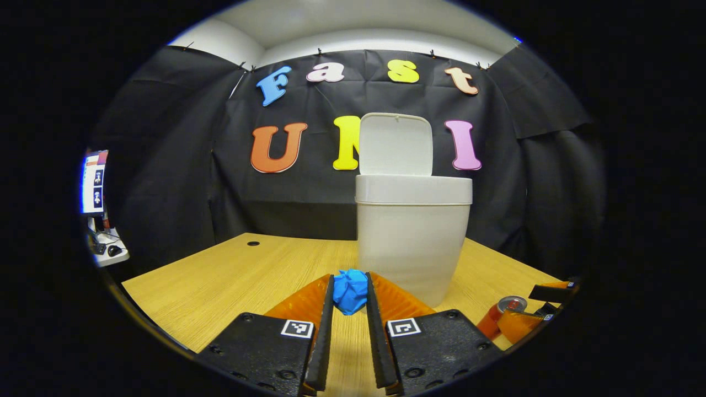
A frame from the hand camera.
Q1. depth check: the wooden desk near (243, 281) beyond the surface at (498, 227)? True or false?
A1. false

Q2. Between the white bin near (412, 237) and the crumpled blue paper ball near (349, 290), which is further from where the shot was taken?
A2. the white bin

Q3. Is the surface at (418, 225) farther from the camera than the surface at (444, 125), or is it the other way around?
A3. the surface at (444, 125)

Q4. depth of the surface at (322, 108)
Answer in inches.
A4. approximately 29.0 inches

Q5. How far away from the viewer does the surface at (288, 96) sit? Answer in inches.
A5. approximately 28.8 inches

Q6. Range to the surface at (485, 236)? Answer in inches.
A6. approximately 25.4 inches

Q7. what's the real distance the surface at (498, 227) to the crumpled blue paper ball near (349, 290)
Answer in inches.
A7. approximately 33.8 inches

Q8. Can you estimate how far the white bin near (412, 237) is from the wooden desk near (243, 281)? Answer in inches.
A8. approximately 15.0 inches

